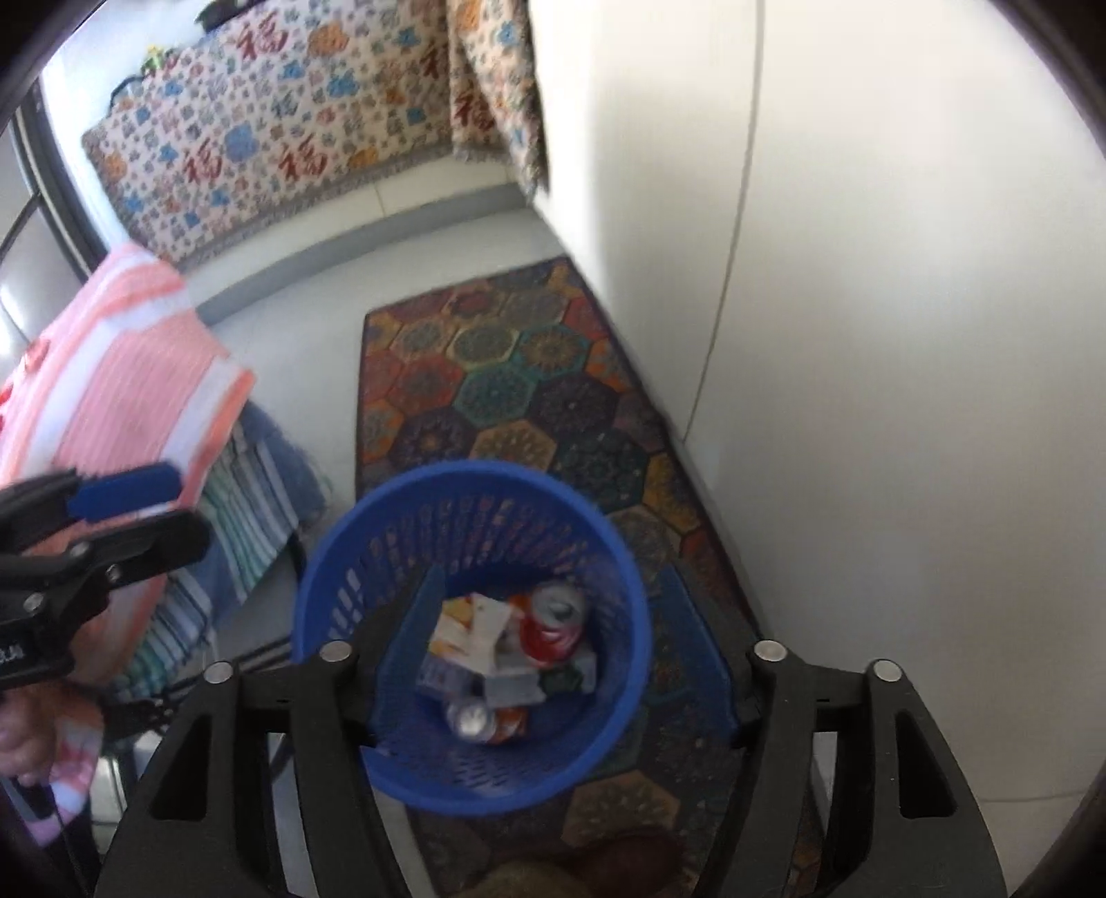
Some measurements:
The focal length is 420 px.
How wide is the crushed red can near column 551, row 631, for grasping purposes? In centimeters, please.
6.2

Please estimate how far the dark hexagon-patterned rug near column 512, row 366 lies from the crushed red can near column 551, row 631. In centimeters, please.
47.2

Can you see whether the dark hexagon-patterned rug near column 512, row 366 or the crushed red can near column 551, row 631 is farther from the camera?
dark hexagon-patterned rug

